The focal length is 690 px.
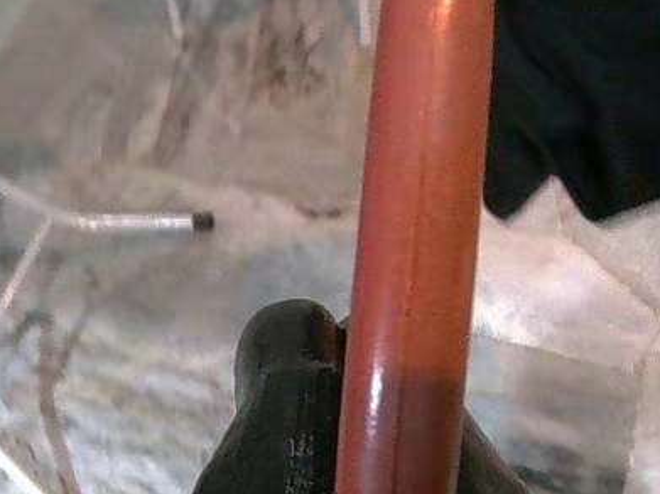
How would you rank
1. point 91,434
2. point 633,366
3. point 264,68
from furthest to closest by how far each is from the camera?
point 264,68 > point 91,434 > point 633,366

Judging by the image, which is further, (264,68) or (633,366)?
(264,68)

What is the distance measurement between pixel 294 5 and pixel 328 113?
261mm

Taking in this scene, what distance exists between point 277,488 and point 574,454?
75.3cm

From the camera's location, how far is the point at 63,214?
38.71 inches

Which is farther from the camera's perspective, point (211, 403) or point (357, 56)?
point (357, 56)

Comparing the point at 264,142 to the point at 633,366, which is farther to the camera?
the point at 264,142

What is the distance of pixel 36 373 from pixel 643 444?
840 millimetres

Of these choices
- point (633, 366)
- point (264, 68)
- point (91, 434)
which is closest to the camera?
point (633, 366)

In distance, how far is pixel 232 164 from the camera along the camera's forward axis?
1.09m

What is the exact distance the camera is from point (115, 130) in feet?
4.00

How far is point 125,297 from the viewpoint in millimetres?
1037

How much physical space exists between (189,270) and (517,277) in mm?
465

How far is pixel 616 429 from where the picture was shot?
0.74 meters

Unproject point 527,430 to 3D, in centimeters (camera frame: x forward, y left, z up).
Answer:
(76.0, -21.7, -20.3)

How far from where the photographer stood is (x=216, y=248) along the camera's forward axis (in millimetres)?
1016

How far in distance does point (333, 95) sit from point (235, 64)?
213 millimetres

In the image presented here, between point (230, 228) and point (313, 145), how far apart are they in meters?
0.17

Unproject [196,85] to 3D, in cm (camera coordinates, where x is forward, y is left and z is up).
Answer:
(120.1, 22.9, 27.7)

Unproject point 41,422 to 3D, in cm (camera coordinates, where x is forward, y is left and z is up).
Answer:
(98.4, 42.9, -26.0)

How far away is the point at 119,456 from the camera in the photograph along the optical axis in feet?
2.98

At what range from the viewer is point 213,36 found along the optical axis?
124.4 cm

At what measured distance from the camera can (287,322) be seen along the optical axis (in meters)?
0.09
